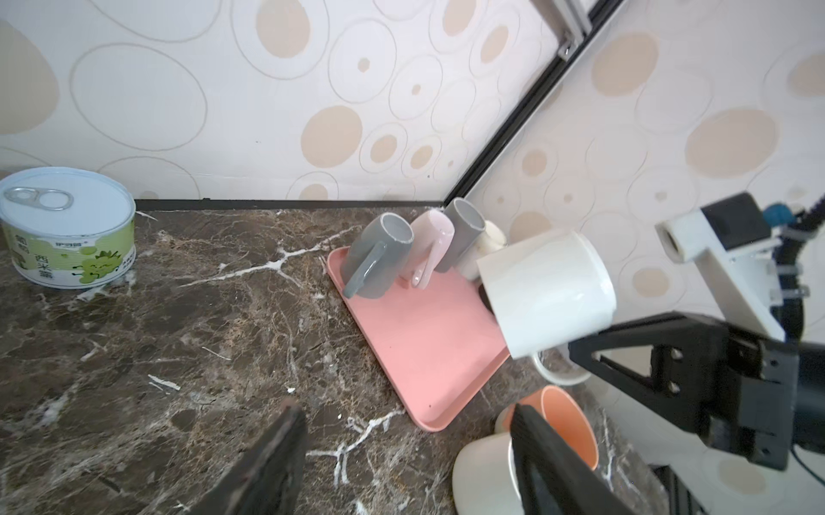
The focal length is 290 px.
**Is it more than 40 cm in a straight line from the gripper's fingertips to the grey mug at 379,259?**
nope

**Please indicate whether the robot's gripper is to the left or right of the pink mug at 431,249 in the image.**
left

